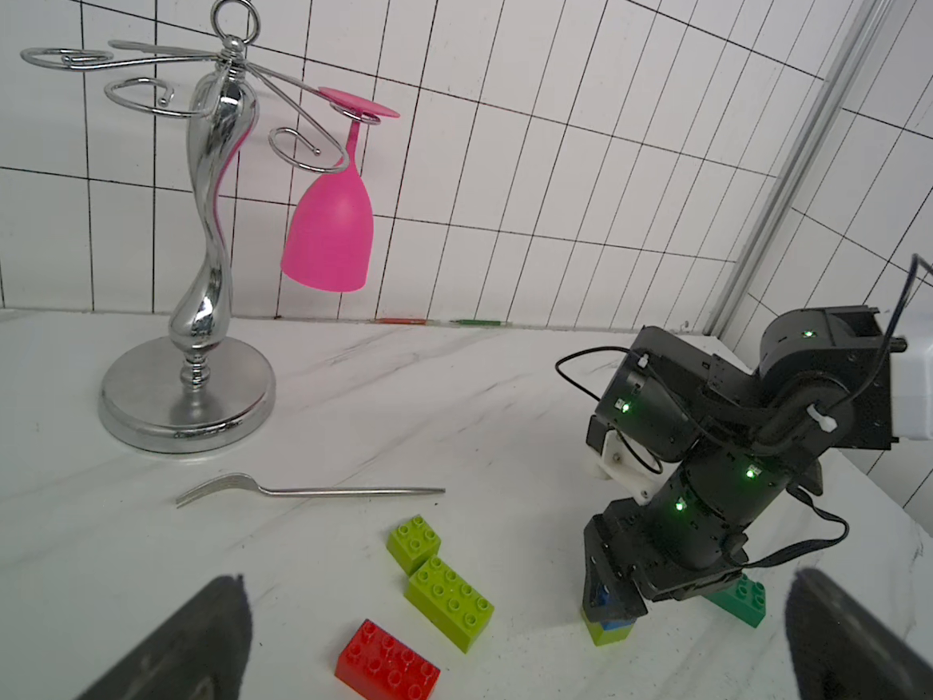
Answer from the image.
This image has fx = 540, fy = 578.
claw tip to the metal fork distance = 436 mm.
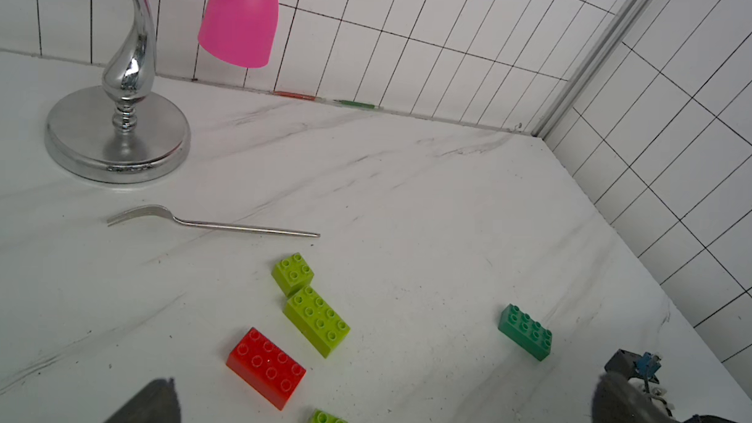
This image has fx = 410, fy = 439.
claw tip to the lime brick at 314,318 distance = 340 mm.
